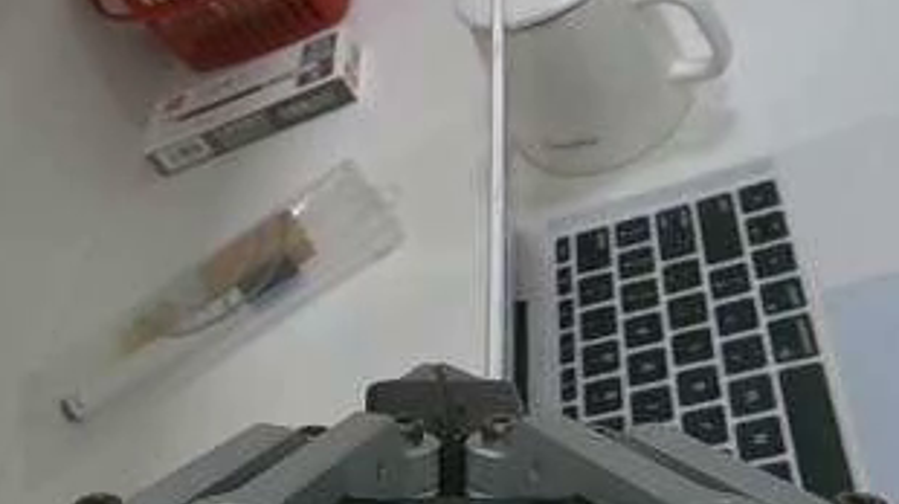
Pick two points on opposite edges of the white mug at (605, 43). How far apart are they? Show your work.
True span ~ 10.0 cm
Opposite edges: (505, 47), (728, 39)
Span in pixels = sqrt((728 - 505)**2 + (47 - 39)**2) = 223 px
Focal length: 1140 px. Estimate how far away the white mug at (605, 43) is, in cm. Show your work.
Depth = focal length * true span / span in pixels = 1140 * 10.0 / 223 = 51.1 cm
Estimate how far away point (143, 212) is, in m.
0.726
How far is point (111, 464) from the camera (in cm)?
56.5
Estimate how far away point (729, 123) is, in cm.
53.7
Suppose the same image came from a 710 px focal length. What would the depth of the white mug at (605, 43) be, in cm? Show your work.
Depth = focal length * true span / span in pixels = 710 * 10.0 / 223 = 31.8 cm
